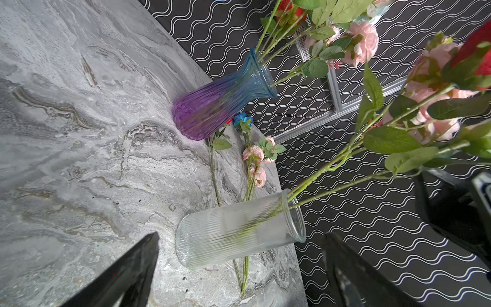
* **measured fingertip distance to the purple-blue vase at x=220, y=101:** 29.1cm
